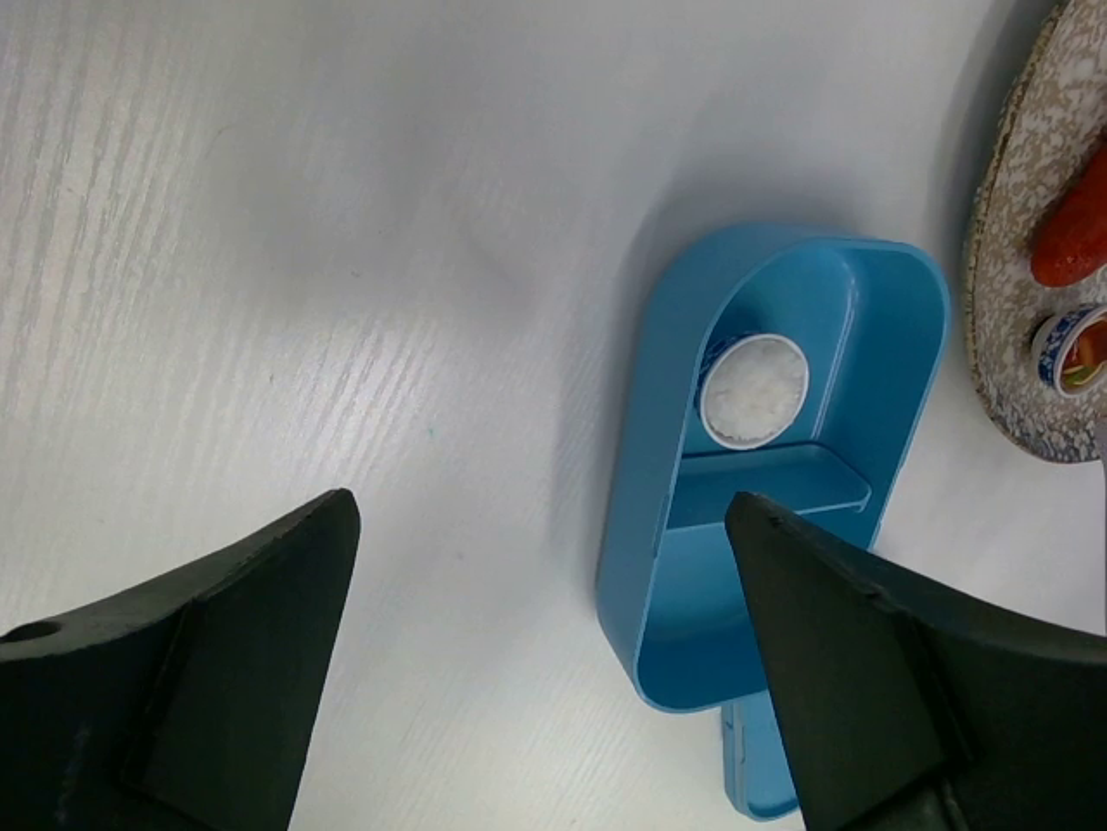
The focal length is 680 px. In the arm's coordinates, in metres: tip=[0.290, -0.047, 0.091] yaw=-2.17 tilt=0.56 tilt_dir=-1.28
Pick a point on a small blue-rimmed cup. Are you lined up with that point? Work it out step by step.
Small blue-rimmed cup: at (1055, 338)
Spot straight below the gripper: (457, 380)
Offset right in the image ≈ 0.252 m
Offset up in the image ≈ -0.004 m
Image right, in the arm's axes = (cos(yaw), sin(yaw)) = (cos(-2.17), sin(-2.17)) = (-0.564, -0.826)
Image up, in the arm's axes = (-sin(yaw), cos(yaw)) = (0.826, -0.564)
Move = offset right × image right + offset up × image up = 0.252 × (-0.564, -0.826) + (-0.004) × (0.826, -0.564) = (-0.145, -0.206) m
New position = tip + move = (0.290, -0.047) + (-0.145, -0.206) = (0.145, -0.253) m
Distance to move = √((-0.145)² + (-0.206)²) = 0.252 m
Lined up (within 0.02 m)? 0.252 ≥ 0.02, so no
